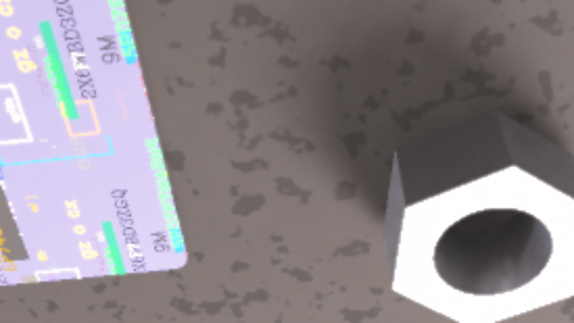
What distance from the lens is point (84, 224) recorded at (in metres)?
0.210

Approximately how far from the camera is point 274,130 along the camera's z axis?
197mm

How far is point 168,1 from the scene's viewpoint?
178 mm

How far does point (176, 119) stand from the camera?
19.5 centimetres

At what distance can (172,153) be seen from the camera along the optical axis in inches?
7.87

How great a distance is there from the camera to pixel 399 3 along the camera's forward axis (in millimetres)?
179

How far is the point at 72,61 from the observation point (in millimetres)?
185

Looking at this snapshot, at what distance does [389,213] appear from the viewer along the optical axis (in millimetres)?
205

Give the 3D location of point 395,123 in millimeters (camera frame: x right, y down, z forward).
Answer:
(23, -8, 196)
